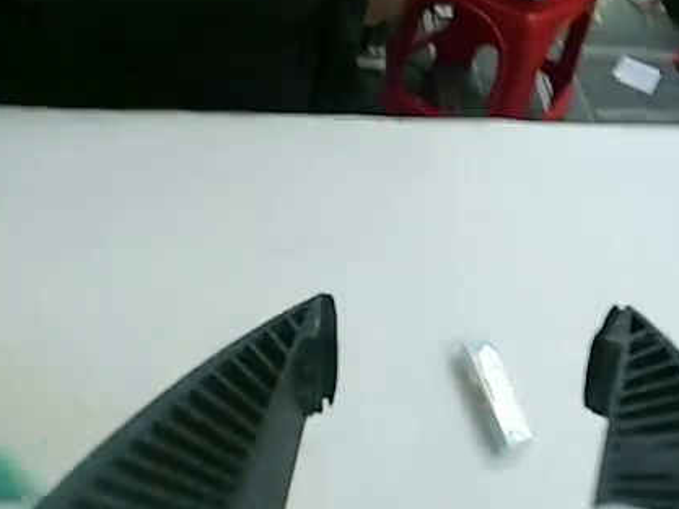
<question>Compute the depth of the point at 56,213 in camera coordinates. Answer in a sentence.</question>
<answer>The camera is separated from the point at 56,213 by 44.3 cm.</answer>
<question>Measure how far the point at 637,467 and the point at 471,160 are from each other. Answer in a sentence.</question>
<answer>The distance separating the point at 637,467 and the point at 471,160 is roughly 42.2 cm.</answer>
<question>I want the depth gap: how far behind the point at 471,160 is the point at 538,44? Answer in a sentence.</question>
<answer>The point at 538,44 is more remote from the camera than the point at 471,160 by 66.4 cm.</answer>
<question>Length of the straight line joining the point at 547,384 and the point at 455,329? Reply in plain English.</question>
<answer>Straight-line distance, the point at 547,384 to the point at 455,329: 5.8 cm.</answer>
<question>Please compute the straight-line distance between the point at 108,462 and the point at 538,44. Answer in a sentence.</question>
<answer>The direct distance between the point at 108,462 and the point at 538,44 works out to 118.2 cm.</answer>
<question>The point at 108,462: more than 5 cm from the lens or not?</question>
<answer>yes</answer>
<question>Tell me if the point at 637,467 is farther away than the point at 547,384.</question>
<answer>no</answer>
